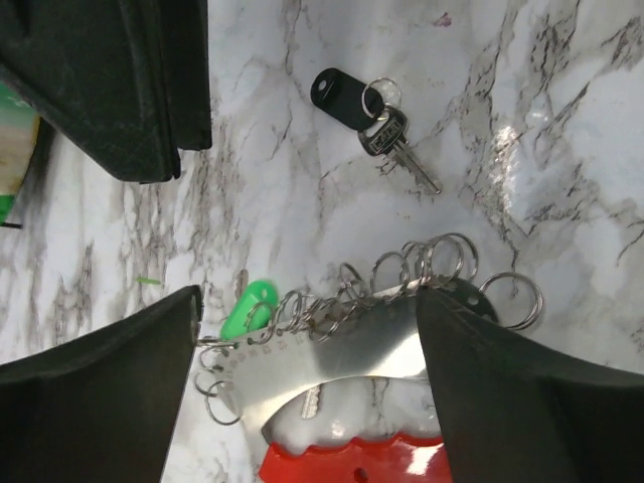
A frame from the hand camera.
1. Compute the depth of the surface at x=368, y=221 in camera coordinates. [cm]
19.0 cm.
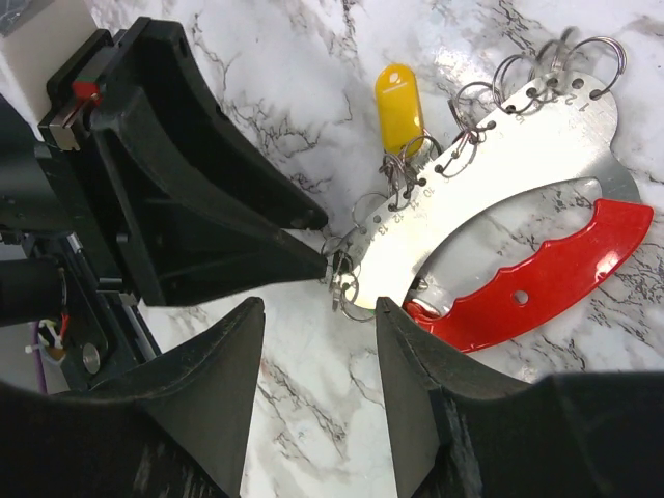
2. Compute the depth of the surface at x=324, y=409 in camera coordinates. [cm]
25.3 cm.
